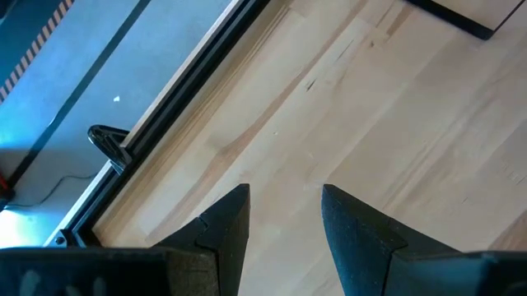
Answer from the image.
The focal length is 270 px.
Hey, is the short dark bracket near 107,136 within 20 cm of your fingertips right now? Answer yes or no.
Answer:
no
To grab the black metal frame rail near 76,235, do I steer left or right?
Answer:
left
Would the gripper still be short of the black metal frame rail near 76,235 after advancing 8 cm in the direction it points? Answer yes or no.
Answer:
yes
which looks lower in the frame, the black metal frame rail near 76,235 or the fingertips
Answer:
the black metal frame rail near 76,235
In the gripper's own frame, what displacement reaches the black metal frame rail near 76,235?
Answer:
left by 24.9 cm, then down by 15.9 cm, then forward by 17.8 cm
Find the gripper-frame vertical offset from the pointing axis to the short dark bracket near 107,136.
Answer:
down by 4.1 cm
